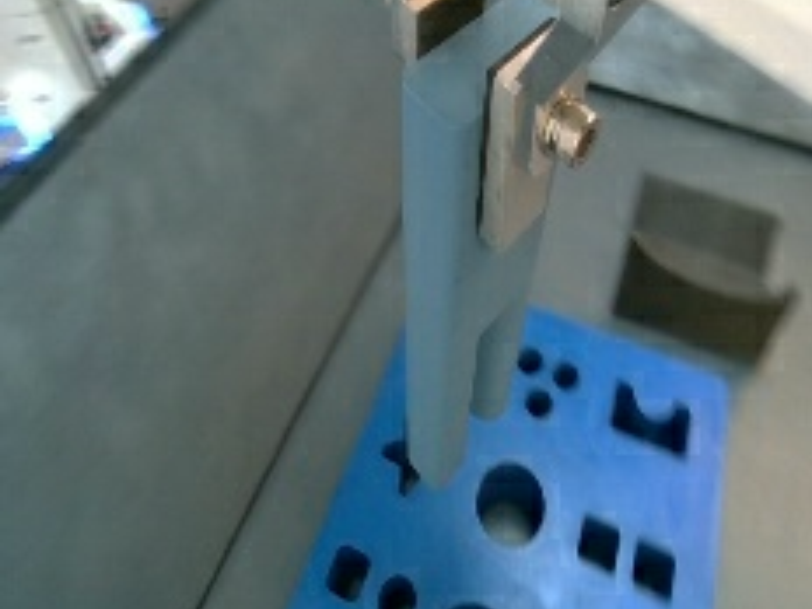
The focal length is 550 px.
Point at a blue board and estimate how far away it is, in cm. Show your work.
Position in the image: (565, 582)
Opposite edges: (329, 511), (716, 541)
Size in pixels = sqrt((716 - 329)**2 + (541 - 511)**2) = 388 px
Physical size ~ 23.9 cm
Distance from the camera = focal length * physical size / size in pixels = 550 * 23.9 / 388 = 33.9 cm
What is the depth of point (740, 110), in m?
0.57
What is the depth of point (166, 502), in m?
0.36
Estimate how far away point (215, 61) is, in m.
0.42
